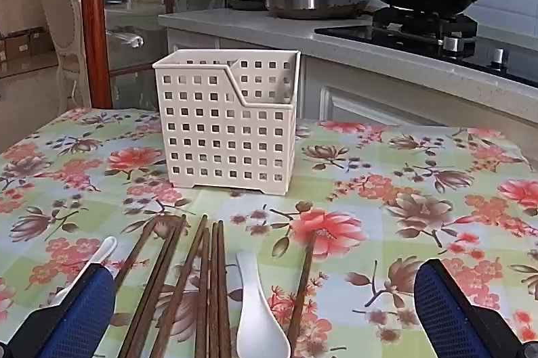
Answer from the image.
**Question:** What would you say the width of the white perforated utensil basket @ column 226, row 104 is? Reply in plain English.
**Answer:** The white perforated utensil basket @ column 226, row 104 is approximately 145 mm in width.

